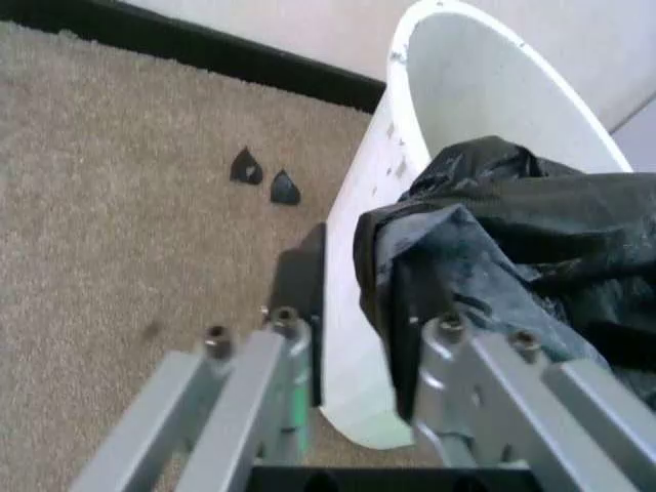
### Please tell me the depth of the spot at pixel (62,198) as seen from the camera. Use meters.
0.347 m.

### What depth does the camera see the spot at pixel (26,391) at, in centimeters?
27.9 cm.

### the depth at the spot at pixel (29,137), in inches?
14.0 in.

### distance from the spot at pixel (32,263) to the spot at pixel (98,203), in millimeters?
74 mm.

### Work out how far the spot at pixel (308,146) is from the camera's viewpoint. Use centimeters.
53.2 cm.

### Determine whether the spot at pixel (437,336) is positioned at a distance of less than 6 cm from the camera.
Nope.

